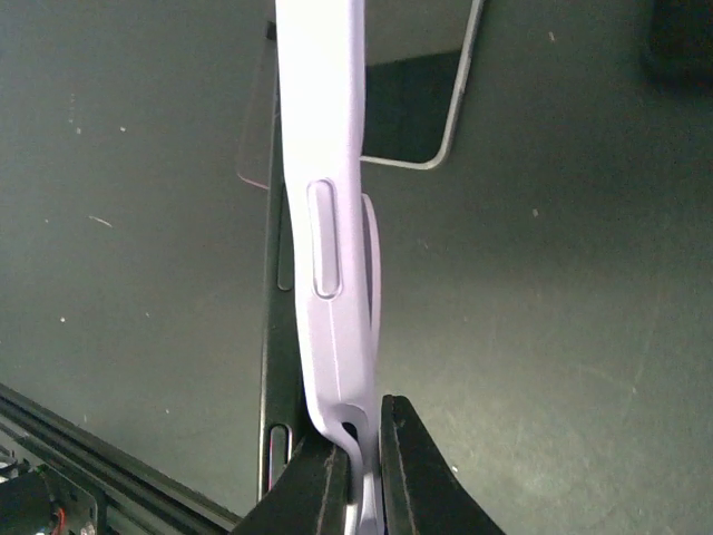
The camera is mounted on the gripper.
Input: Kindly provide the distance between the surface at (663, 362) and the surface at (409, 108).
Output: 17.2 cm
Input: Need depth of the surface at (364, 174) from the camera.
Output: 26.1 cm
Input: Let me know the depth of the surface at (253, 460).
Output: 31.8 cm
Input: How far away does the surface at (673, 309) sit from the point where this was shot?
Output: 18.2 cm
